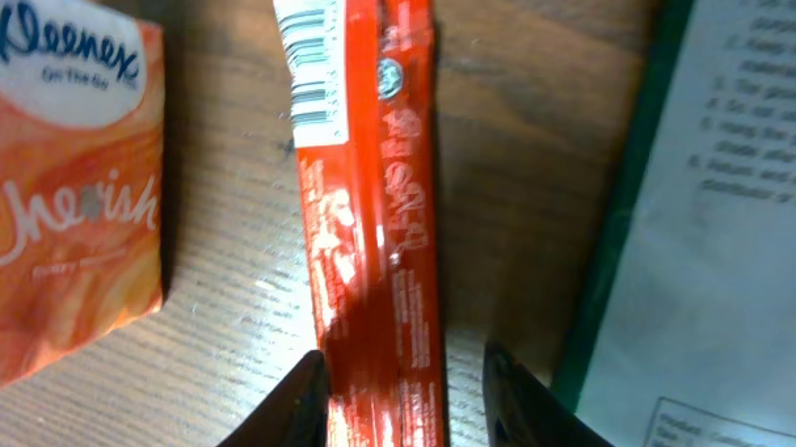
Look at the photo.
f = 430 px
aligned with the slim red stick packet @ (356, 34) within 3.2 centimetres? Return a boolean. False
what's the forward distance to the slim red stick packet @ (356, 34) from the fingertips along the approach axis That'd be 23 millimetres.
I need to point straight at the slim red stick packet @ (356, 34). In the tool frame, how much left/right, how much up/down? It's 8 millimetres to the left and 71 millimetres up in the gripper's frame.
